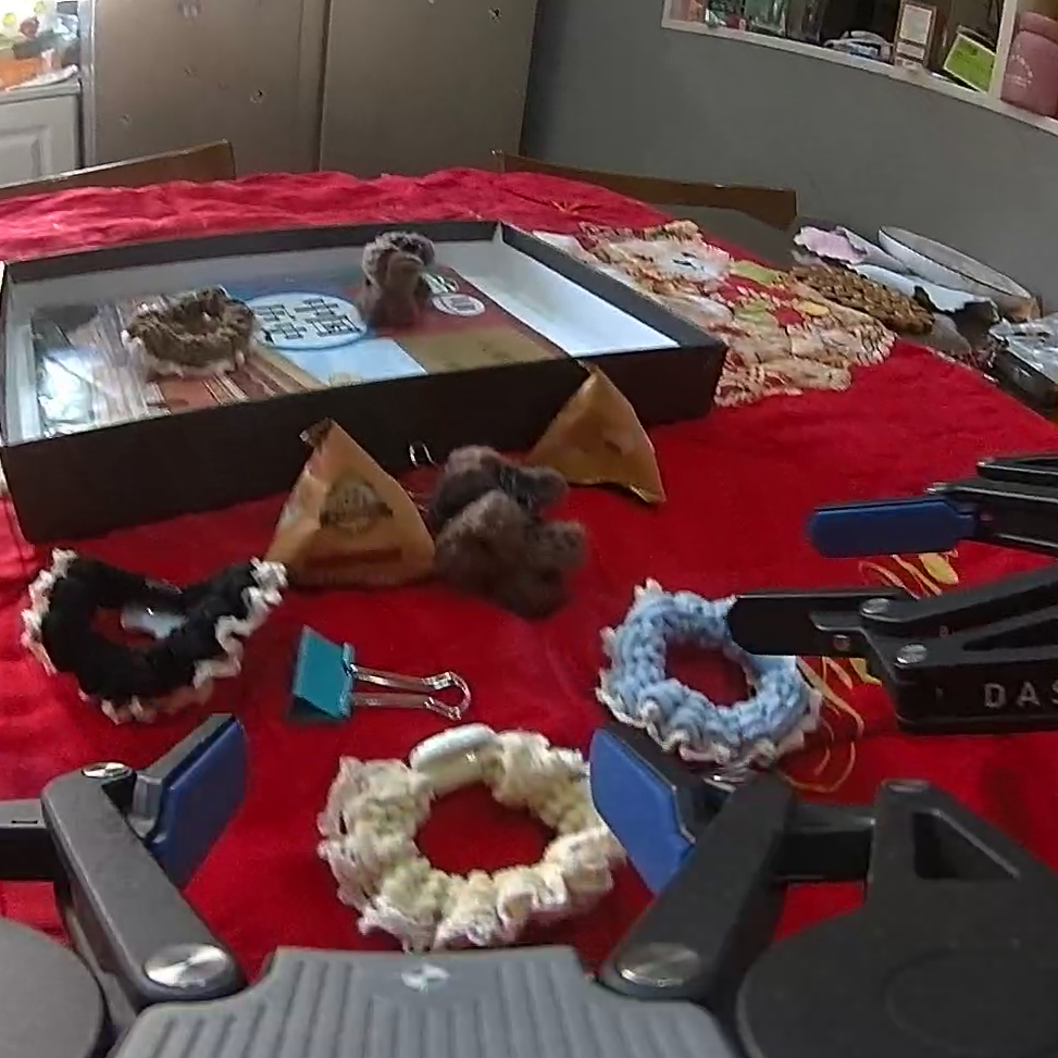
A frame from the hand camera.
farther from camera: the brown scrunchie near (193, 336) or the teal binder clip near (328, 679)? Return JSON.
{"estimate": "brown scrunchie"}
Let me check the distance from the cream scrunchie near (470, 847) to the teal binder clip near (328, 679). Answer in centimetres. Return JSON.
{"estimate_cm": 6.3}
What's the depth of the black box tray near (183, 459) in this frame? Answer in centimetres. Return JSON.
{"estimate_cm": 26.7}
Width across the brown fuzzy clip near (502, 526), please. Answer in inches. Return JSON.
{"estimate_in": 2.2}
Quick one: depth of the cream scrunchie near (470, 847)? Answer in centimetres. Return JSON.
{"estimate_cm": 18.0}
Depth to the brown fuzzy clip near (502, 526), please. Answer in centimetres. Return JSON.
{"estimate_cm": 24.0}
